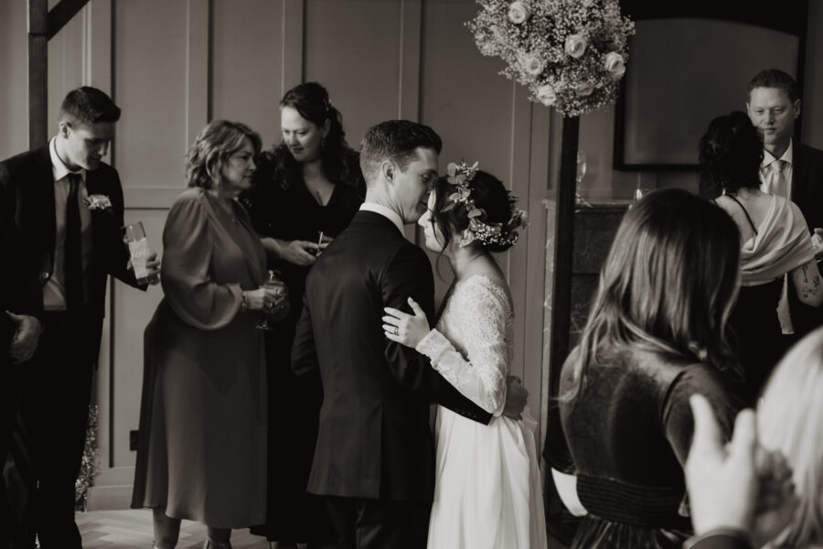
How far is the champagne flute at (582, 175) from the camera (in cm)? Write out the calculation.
Edges: (580, 151), (583, 206)
Actual size ≈ 28.7 cm
Apparent size = √((583 − 580)² + (206 − 151)²) = 55 px
Focal length ≈ 1080 px
Depth = focal length × actual size / apparent size = 1080 × 28.7 / 55 = 563.6 cm
